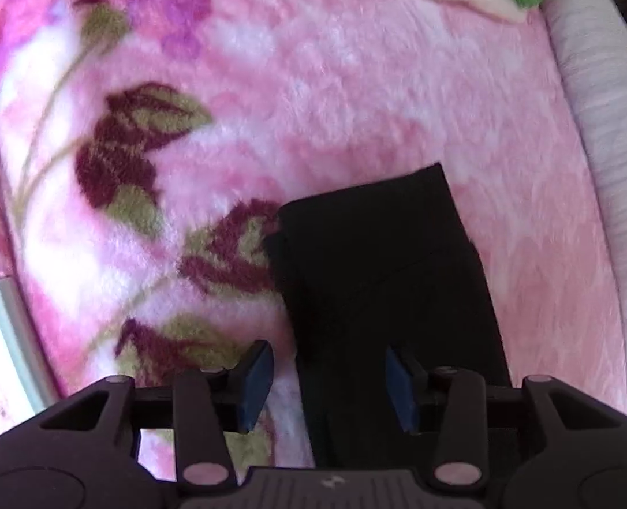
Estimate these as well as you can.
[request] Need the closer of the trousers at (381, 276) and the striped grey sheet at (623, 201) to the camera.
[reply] Pretty sure it's the trousers.
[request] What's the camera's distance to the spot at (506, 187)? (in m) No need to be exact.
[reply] The spot at (506, 187) sits about 0.39 metres away.
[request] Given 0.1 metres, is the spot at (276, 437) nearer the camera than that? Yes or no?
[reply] No.
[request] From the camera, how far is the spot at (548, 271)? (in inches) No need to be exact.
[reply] Depth: 18 inches.
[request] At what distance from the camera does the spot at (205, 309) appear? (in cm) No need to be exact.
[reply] Around 16 centimetres.
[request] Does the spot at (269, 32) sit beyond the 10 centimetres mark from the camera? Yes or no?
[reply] Yes.
